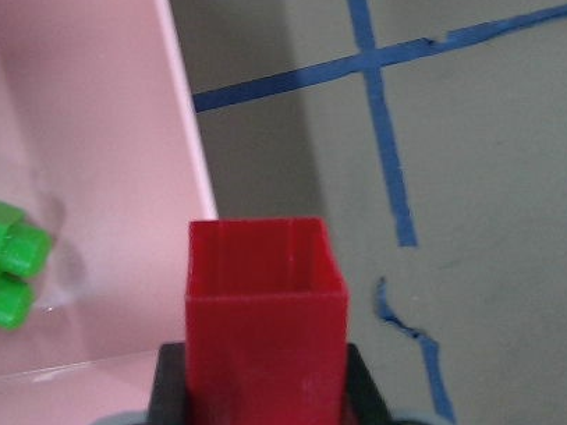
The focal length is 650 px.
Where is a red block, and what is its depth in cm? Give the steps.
Pixel: (263, 322)
Endpoints: (185, 350), (347, 350)
Size in the image = 347 - 185 = 162 px
Physical size ~ 3.2 cm
Depth = focal length * physical size / size in the image = 650 * 3.2 / 162 = 12.8 cm
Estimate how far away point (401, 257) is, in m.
0.354
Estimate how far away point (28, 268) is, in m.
0.334
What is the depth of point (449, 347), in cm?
36.0
